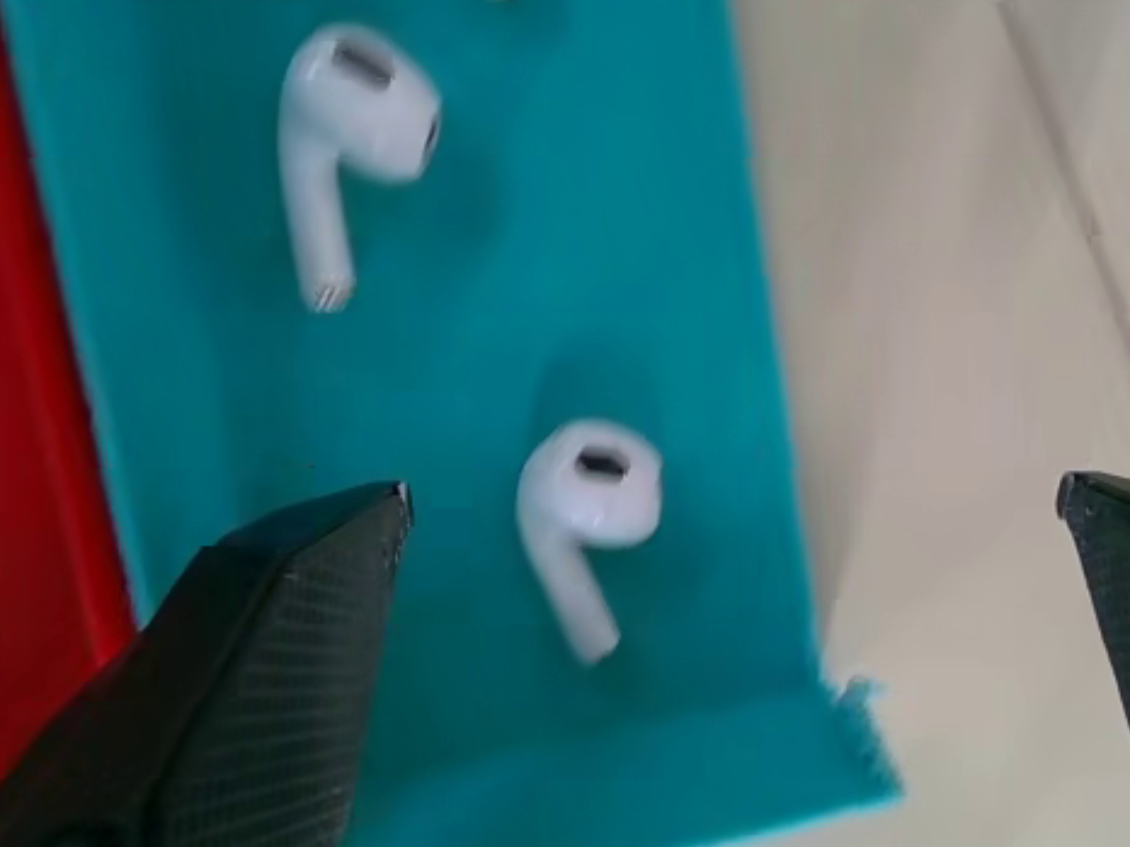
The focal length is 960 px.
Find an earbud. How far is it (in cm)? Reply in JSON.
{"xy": [583, 525], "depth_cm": 14.7}
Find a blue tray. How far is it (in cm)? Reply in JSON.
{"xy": [221, 406], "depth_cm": 14.3}
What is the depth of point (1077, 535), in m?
0.102
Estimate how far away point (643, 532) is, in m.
0.150
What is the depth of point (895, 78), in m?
0.169
